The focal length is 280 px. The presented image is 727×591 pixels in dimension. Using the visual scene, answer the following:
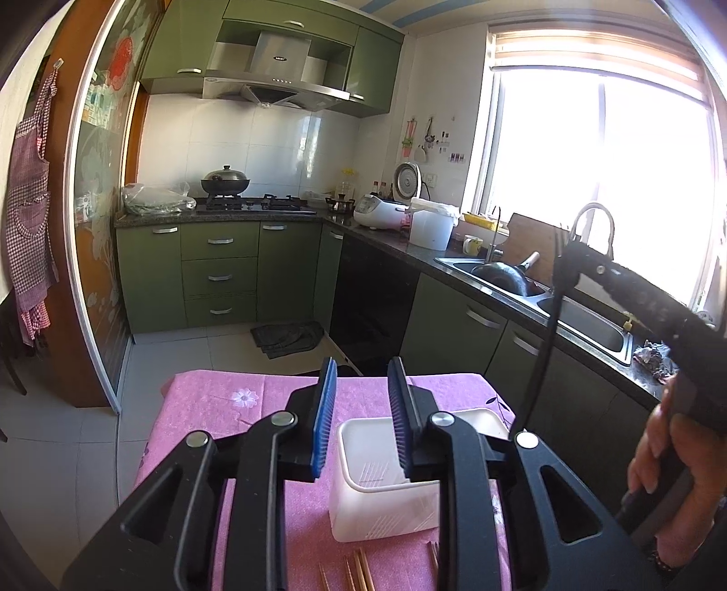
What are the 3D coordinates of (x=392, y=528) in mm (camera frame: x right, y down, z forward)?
(30, 221, 200)

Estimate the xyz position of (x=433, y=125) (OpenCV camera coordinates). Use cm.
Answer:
(48.2, -114.2, 155.1)

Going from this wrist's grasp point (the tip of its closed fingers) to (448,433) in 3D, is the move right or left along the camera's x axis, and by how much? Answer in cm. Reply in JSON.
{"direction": "right", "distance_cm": 2.5}

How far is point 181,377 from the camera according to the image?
15.28 inches

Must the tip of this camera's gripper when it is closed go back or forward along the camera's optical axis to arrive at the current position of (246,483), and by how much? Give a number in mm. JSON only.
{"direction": "back", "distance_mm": 78}

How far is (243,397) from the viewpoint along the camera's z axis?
1.273 ft

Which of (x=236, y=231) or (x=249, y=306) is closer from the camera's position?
(x=236, y=231)

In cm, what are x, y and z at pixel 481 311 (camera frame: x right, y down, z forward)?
(38.2, 4.1, 82.9)

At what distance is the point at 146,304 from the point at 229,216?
29.32 inches

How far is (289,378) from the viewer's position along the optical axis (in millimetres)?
451

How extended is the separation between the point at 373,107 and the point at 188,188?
140.1cm

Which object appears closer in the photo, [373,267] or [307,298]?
[373,267]

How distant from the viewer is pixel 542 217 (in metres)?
1.204

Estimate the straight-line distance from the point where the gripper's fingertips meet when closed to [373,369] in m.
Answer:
1.322

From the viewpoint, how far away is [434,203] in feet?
4.005

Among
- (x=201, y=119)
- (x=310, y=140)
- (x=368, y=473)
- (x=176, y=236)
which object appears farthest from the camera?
(x=310, y=140)

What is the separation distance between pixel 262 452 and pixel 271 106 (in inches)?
89.29

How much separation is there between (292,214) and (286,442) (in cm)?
168.1

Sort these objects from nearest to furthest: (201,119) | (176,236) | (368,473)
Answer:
(368,473), (176,236), (201,119)

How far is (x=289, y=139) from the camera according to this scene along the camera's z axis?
1858 mm

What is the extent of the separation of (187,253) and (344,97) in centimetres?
136.4

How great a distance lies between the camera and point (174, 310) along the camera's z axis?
1.431 metres

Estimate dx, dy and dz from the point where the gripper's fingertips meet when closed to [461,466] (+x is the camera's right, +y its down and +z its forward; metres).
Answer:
(0.026, 0.008, -0.072)

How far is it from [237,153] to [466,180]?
1.575m

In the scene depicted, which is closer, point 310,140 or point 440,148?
point 440,148

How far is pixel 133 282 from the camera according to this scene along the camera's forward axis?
1.214 m

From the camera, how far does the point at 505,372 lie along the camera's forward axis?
760 mm
